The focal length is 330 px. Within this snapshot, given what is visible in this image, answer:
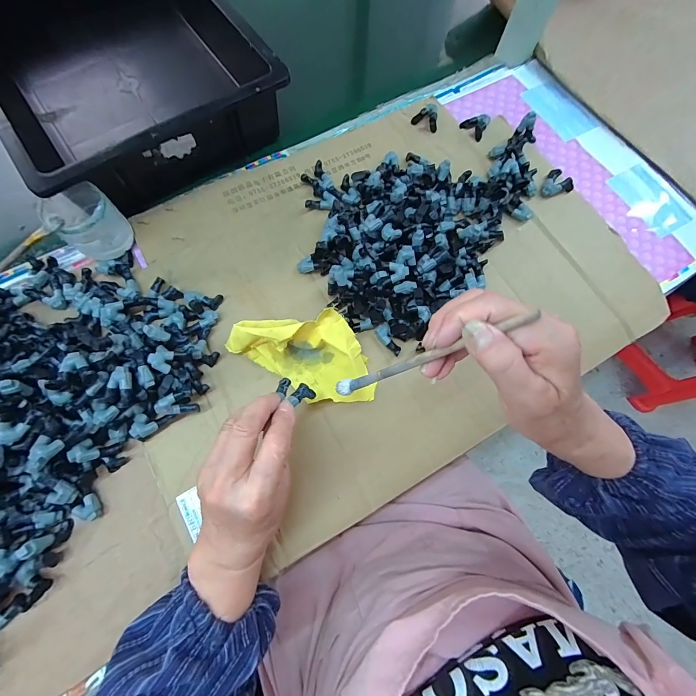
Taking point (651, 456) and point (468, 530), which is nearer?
point (651, 456)

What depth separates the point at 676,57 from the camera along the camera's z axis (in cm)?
51.6

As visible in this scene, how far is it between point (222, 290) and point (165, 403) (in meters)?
0.144

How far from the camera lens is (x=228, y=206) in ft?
1.378

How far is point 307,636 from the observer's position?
357mm

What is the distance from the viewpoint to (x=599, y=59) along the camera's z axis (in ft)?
1.795

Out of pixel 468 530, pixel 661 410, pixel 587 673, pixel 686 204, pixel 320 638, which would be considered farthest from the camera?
pixel 661 410

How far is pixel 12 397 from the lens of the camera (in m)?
0.311

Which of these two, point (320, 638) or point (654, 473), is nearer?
point (654, 473)

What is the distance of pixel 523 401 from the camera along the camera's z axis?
0.614 feet

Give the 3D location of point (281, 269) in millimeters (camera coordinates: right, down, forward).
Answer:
(-82, -97, 403)

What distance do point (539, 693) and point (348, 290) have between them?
345 millimetres

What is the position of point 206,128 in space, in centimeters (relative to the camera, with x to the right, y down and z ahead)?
(-17.0, -26.4, 39.3)

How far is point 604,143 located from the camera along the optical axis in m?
0.475

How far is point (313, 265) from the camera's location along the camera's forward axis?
1.273 feet

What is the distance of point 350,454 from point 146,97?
1.902 feet

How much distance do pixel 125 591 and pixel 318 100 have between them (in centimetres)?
103.8

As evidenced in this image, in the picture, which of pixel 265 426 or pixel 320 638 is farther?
pixel 320 638

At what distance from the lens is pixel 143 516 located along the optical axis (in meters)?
0.323

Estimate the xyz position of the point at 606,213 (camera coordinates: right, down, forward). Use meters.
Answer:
(0.347, -0.181, 0.438)

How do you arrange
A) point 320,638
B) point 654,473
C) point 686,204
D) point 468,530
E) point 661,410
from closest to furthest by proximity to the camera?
point 654,473, point 320,638, point 468,530, point 686,204, point 661,410

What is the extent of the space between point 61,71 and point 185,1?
0.219 m

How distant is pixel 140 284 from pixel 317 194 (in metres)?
0.244
